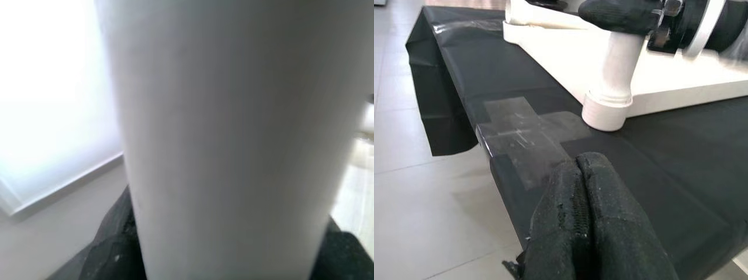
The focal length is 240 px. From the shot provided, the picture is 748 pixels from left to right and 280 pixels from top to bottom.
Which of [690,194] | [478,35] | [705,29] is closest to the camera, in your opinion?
[705,29]

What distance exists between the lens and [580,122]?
285 millimetres

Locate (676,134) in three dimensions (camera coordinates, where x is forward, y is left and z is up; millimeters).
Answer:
(298, -140, 9)

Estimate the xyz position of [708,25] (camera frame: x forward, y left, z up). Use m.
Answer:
(0.173, -0.105, 0.086)

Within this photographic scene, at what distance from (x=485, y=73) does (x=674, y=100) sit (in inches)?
10.90

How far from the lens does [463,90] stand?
0.305 meters

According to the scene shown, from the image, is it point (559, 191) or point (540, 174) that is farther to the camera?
point (540, 174)

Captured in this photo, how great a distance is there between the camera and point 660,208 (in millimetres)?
200

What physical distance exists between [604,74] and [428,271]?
82.1 cm

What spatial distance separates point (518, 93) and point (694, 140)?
0.234 metres

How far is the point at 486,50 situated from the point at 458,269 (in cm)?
66.9

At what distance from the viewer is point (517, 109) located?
288 millimetres

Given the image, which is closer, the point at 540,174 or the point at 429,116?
the point at 540,174

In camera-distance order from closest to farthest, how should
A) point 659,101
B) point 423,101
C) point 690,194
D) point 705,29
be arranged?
point 705,29
point 690,194
point 659,101
point 423,101

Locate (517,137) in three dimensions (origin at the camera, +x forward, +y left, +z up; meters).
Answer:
(0.245, 0.049, 0.004)

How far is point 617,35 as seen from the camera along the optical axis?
20.9 centimetres

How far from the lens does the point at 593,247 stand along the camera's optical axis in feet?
0.200

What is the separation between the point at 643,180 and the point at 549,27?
0.400 metres

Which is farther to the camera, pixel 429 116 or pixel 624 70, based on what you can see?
pixel 429 116

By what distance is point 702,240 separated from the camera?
0.610 ft

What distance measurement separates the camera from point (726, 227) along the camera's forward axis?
0.201m

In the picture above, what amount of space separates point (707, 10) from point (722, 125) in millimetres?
220

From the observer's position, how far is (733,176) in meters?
0.250
